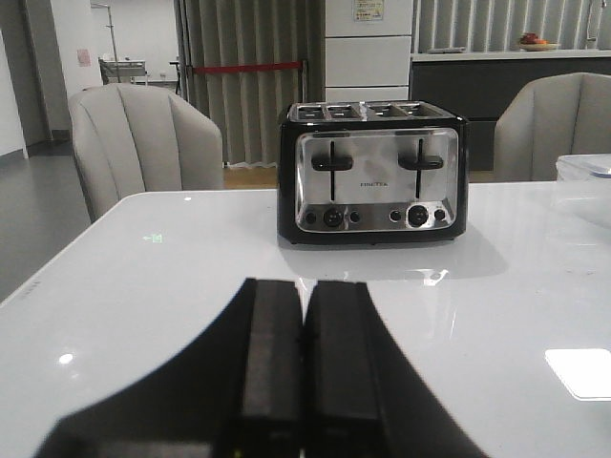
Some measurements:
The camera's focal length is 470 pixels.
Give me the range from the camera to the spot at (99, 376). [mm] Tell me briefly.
About 409 millimeters.
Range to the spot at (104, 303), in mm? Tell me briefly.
Roughly 526 millimeters.
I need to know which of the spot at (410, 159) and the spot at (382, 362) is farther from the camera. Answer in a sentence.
The more distant is the spot at (410, 159).
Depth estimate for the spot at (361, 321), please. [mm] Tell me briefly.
Roughly 98 millimeters.
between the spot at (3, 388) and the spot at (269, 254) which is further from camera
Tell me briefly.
Probably the spot at (269, 254).
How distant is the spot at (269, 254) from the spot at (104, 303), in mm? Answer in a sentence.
My estimate is 213 millimeters.
